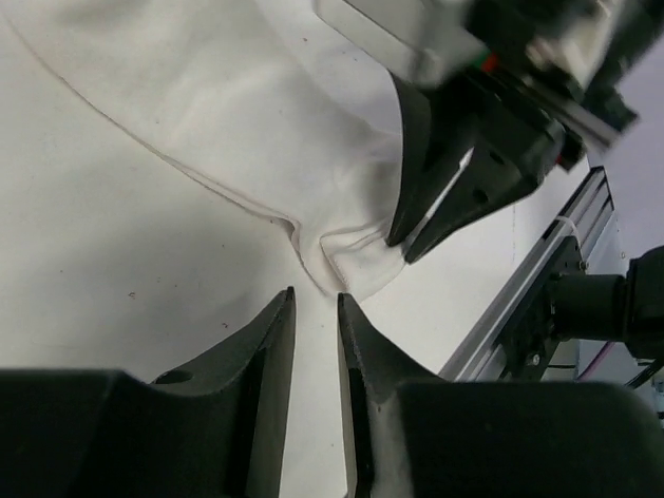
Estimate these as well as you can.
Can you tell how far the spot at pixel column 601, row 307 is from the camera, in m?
0.364 m
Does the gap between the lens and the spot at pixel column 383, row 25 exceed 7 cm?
yep
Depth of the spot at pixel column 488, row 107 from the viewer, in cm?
13.3 cm
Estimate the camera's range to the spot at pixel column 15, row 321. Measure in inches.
5.4 in
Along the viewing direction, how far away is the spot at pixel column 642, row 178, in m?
0.564 m
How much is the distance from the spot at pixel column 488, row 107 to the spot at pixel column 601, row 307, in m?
0.315 m
